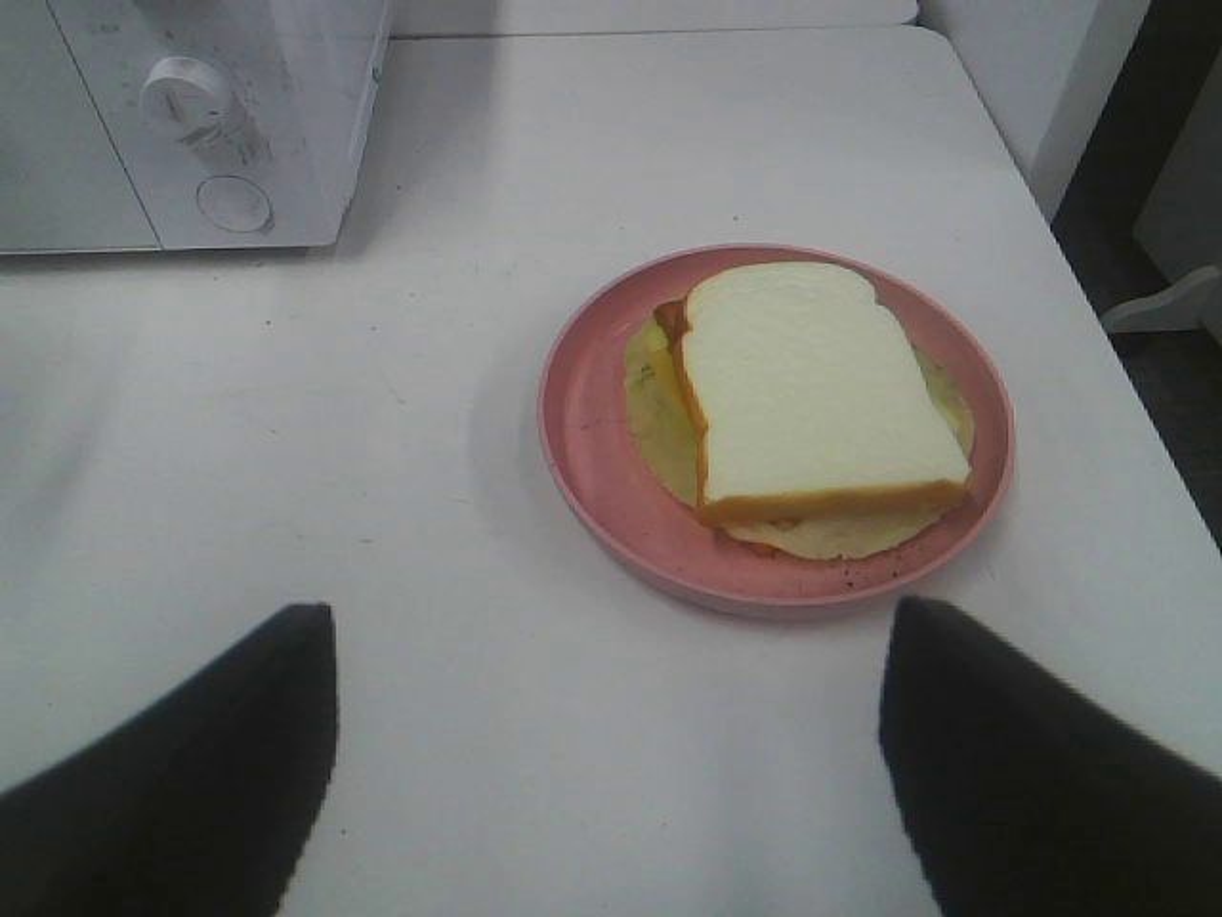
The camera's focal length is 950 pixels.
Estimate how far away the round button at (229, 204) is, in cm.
46.8
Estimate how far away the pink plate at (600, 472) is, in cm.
42.0
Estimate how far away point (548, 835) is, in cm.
33.9
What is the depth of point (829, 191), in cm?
57.4
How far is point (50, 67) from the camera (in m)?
0.43
